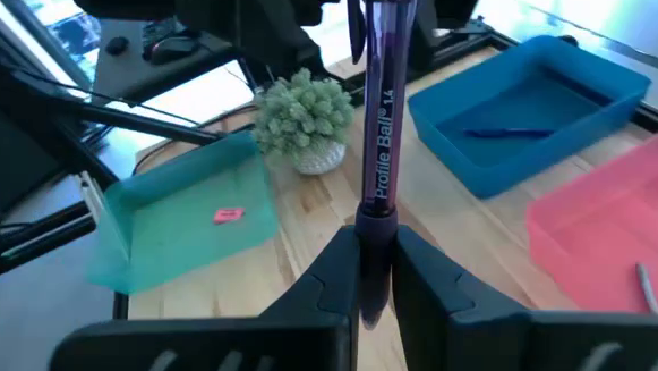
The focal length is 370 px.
**The grey crayon at x=647, y=286 nearer to the lens than the point at x=57, y=195? Answer yes or no.**
yes

**How much greater is the camera distance to the blue pen at x=506, y=133 than to the blue-purple pen at x=378, y=121, in cm? Number only.**
43.4

**Estimate depth: the point at x=513, y=79. In cm, please. Number only.**
58.3

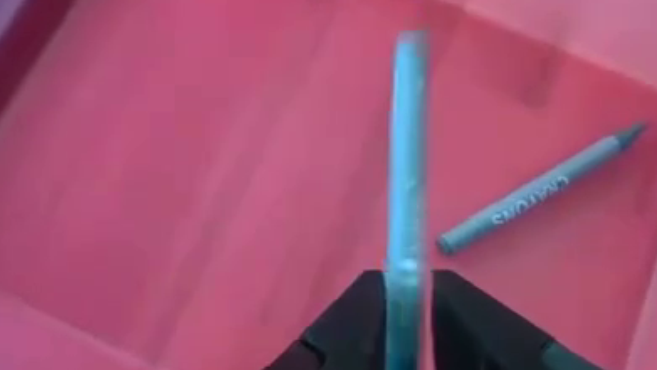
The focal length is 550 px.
**The point at x=348, y=342 nearer to the lens than the point at x=457, y=234? Answer yes or no.**
yes

**Estimate depth: the point at x=619, y=261. In cm, please. Number only.**
18.8

